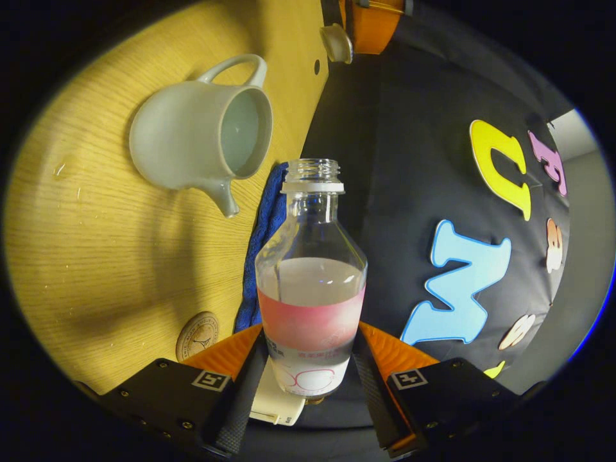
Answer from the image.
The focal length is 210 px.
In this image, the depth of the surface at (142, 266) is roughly fourteen centimetres.
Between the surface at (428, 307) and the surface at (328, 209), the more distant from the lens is the surface at (428, 307).
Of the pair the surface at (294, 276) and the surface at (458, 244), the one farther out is the surface at (458, 244).
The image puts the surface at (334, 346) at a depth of nine centimetres.
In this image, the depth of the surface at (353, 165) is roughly forty-three centimetres.
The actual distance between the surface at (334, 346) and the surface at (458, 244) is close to forty-five centimetres.
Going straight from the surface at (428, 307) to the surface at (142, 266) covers fifty-three centimetres.
